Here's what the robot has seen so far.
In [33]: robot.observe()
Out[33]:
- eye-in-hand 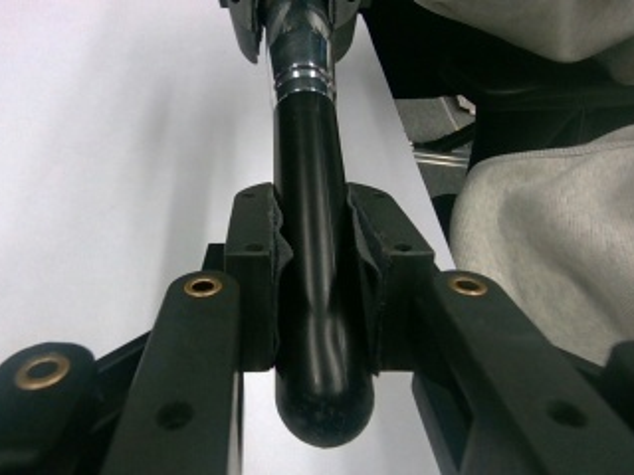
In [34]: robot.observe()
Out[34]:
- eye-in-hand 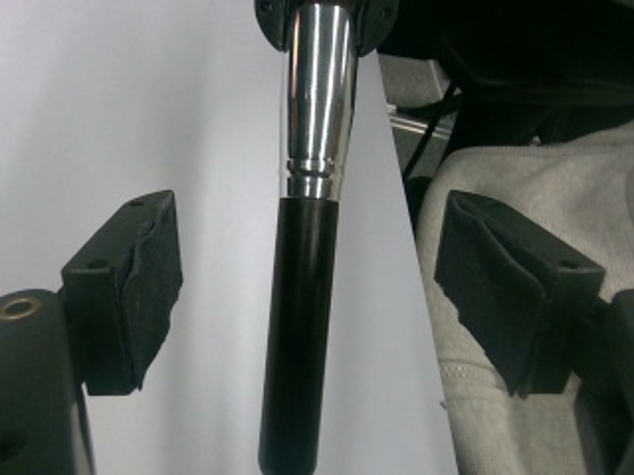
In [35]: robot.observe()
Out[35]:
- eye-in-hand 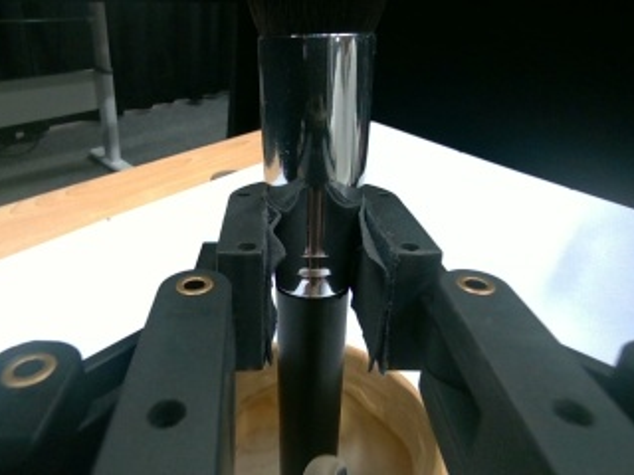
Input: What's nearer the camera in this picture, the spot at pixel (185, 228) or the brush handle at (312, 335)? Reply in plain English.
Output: It looks like the brush handle at (312, 335) is nearer.
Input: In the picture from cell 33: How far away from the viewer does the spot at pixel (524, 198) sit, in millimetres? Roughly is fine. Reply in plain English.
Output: Estimated at 307 mm.
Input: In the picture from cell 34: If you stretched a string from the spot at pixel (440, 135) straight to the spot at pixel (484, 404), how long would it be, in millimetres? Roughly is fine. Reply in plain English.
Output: About 1131 mm, straight-line.
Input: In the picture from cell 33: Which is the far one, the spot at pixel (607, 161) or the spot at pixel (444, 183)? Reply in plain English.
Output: That would be the spot at pixel (444, 183).
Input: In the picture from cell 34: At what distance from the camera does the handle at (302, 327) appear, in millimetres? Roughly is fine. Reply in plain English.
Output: 95 mm, roughly.
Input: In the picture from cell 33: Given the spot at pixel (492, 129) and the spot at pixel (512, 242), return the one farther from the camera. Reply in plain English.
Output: That would be the spot at pixel (492, 129).
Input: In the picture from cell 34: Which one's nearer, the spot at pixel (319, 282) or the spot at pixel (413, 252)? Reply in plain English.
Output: That's the spot at pixel (319, 282).
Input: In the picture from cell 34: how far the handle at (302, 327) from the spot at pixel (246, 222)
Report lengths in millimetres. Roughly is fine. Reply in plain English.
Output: I'd say 140 mm.
